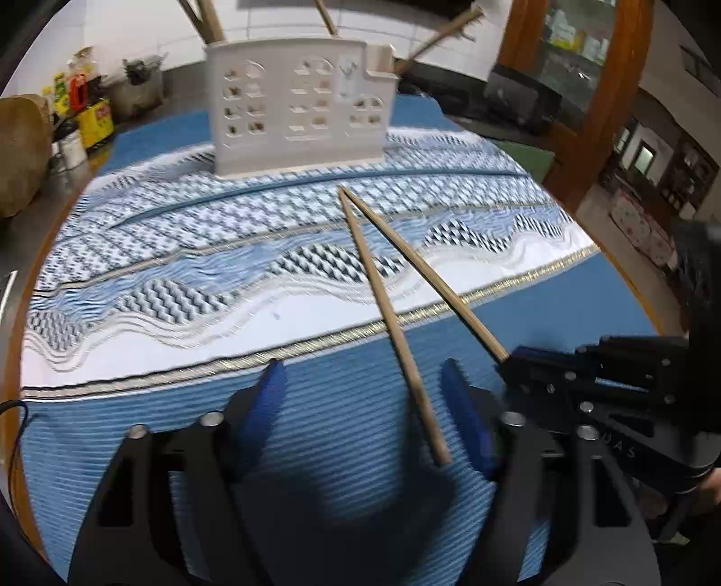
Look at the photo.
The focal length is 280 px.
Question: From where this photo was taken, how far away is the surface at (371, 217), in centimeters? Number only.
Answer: 23.2

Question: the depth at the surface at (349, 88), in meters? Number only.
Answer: 0.213

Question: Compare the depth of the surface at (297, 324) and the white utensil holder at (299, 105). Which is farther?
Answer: white utensil holder at (299, 105)

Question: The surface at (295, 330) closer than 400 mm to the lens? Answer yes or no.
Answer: Yes

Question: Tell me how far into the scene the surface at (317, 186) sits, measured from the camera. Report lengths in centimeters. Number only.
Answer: 25.3

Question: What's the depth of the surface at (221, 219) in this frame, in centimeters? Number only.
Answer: 20.8

